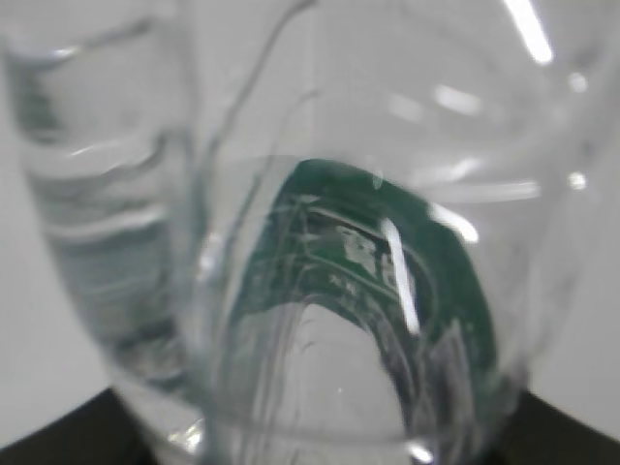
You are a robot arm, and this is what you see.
1. distance from camera to the spot at pixel (601, 371)? [cm]
26.8
2. Of the spot at pixel (78, 386) and the spot at pixel (127, 427), which lies nearer to the camera?
spot at pixel (127, 427)
3. What is the Euclidean distance between the spot at pixel (18, 243) and the spot at pixel (570, 387)? [cm]
30.9
4. From the viewpoint of this shot, is the spot at pixel (61, 318) under 20 centimetres away?
No
5. What's the camera depth reading for the spot at pixel (1, 139)? [cm]
26.5
6. How far is the spot at pixel (570, 387) from me, looking through this camera? [cm]
26.5
